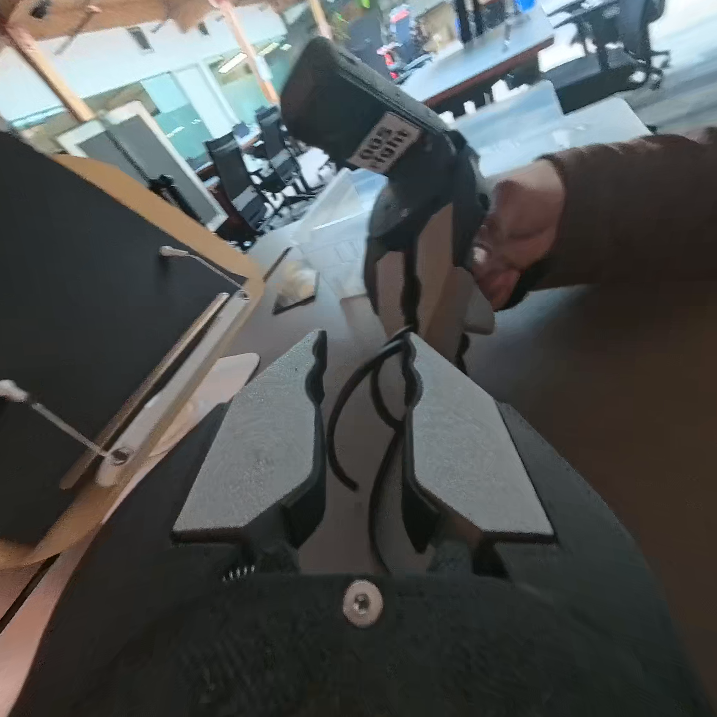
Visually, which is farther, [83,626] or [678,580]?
[678,580]

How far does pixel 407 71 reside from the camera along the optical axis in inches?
154.35

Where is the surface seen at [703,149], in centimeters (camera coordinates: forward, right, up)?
(21.2, 21.7, 13.1)

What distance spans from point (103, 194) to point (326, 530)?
1.277 ft

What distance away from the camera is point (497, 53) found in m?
1.43

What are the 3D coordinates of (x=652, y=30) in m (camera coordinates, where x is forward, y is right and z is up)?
(3.073, 2.659, 2.947)

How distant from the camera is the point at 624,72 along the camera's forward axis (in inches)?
58.80

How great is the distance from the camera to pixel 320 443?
0.08 m

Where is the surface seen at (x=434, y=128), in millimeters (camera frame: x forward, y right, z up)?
(207, 46, 138)

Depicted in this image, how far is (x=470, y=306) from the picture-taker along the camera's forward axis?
0.19 meters

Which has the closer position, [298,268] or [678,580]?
[678,580]

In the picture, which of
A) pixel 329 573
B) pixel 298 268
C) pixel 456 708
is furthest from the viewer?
pixel 298 268

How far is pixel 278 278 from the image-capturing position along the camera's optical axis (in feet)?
2.05

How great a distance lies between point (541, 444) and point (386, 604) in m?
0.05

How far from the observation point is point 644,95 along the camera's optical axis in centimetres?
225.4

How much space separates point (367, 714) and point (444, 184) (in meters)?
0.20

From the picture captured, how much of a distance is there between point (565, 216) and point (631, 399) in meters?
0.12

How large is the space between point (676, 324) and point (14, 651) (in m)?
0.57

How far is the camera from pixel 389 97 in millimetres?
186

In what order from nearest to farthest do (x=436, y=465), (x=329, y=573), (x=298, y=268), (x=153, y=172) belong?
(x=436, y=465) → (x=329, y=573) → (x=298, y=268) → (x=153, y=172)

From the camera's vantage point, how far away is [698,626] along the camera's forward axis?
13.1 centimetres

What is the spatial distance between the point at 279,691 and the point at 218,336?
0.32 metres

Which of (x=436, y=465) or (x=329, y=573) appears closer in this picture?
(x=436, y=465)
